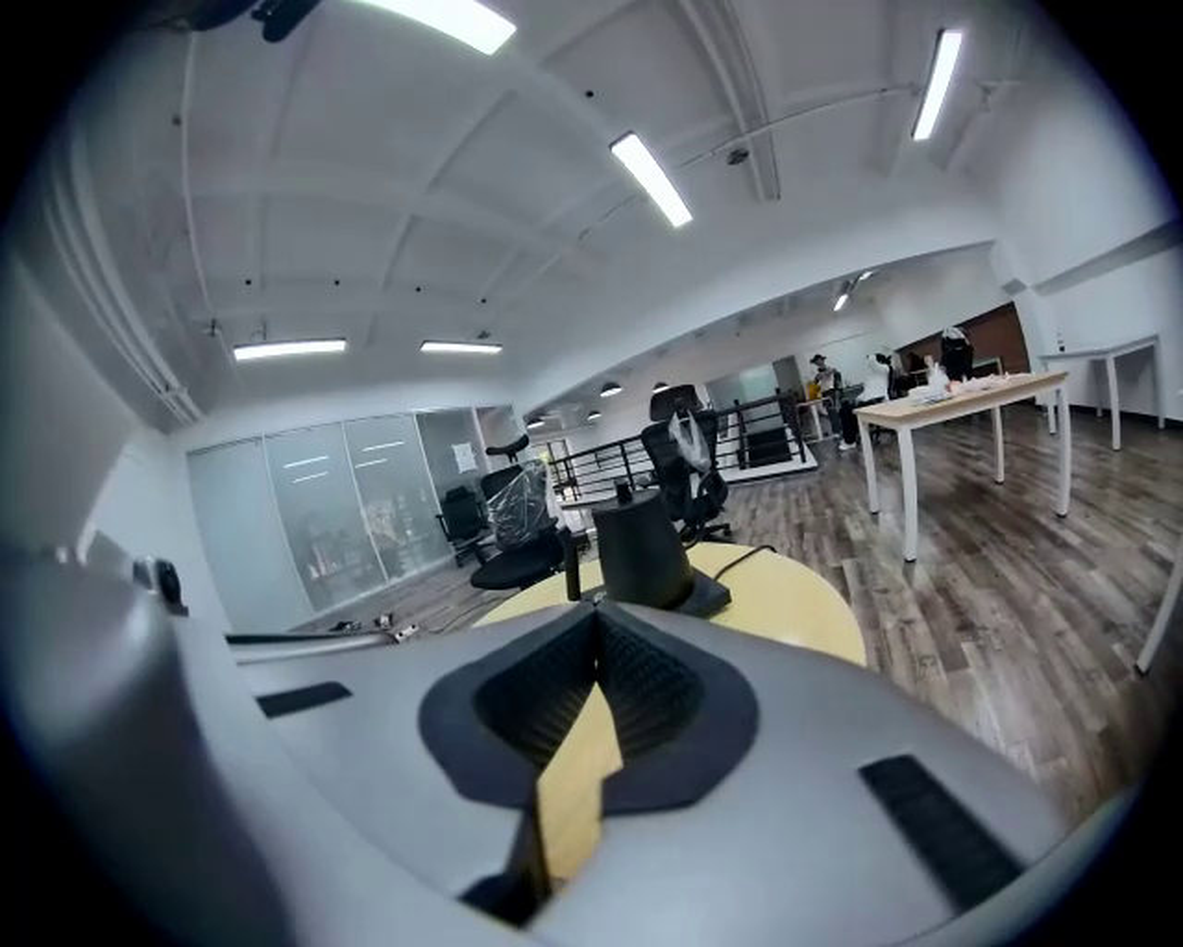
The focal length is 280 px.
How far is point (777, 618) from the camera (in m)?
0.29
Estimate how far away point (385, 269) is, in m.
2.48
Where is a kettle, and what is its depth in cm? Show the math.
Pixel: (638, 546)
Opposite edges: (600, 556), (680, 540)
Apparent size = √((680 − 600)² + (556 − 540)²) = 82 px
Actual size ≈ 11.4 cm
Depth = focal length × actual size ÷ apparent size = 280 × 11.4 ÷ 82 = 38.9 cm
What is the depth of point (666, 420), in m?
1.67
